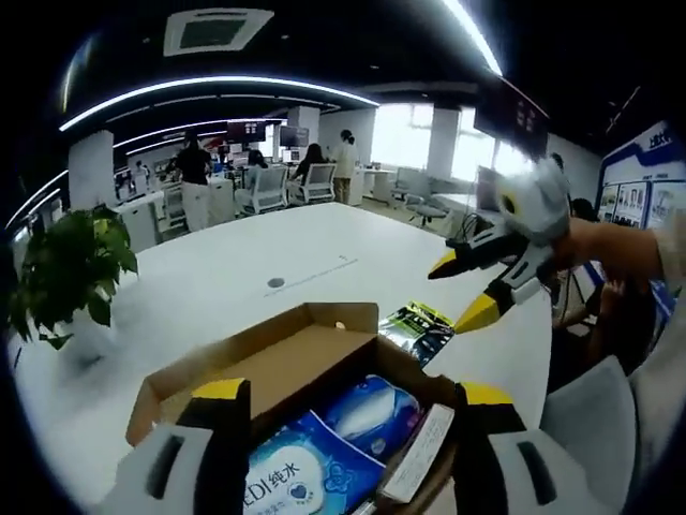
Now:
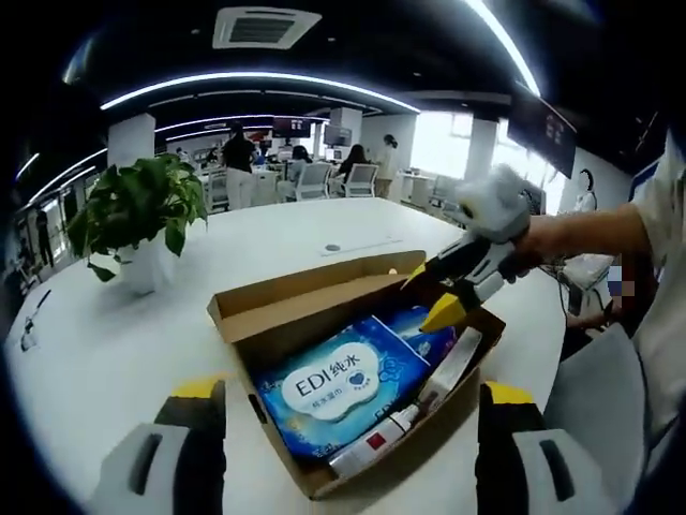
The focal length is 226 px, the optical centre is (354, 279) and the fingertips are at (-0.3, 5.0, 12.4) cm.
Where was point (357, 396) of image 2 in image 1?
[301, 511]
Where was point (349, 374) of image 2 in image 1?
[290, 487]
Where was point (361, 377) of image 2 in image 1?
[303, 490]
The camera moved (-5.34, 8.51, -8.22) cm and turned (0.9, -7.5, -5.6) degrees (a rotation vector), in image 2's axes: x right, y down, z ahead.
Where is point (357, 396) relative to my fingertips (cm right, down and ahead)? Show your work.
In image 1: (301, 511)
Lens distortion: too large to triangulate
Estimated depth ~ 20.0 cm
Right of the camera ~ 0.3 cm
Down from the camera ~ 11.3 cm
Offset = (right, down, depth) - fingertips = (0.3, 11.3, 20.0) - (-0.3, 5.0, 12.4) = (0.6, 6.3, 7.6) cm
Between the fingers? no
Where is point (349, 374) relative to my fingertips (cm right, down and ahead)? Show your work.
In image 1: (290, 487)
Lens distortion: too large to triangulate
Estimated depth ~ 22.0 cm
Right of the camera ~ -0.4 cm
Down from the camera ~ 9.8 cm
Offset = (right, down, depth) - fingertips = (-0.4, 9.8, 22.0) - (-0.3, 5.0, 12.4) = (-0.1, 4.8, 9.6) cm
Between the fingers? no
